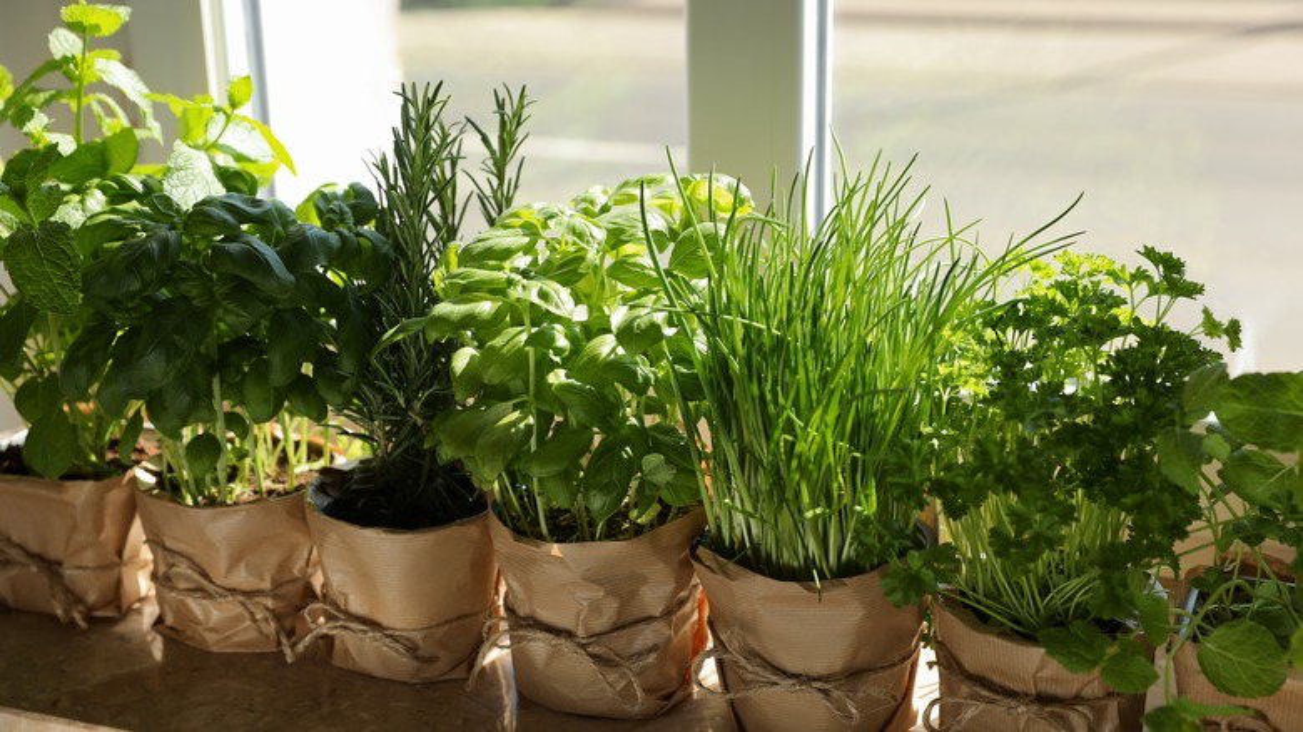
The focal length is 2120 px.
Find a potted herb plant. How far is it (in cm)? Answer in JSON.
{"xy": [395, 411], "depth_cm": 127.3}
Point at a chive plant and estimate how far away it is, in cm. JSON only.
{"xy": [829, 370], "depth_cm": 112.3}
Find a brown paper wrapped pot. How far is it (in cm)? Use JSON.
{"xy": [603, 619], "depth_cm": 120.4}
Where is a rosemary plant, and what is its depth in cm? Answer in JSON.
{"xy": [410, 298], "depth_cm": 125.8}
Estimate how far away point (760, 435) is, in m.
1.13
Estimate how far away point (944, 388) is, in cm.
115.2
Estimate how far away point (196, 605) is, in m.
1.33
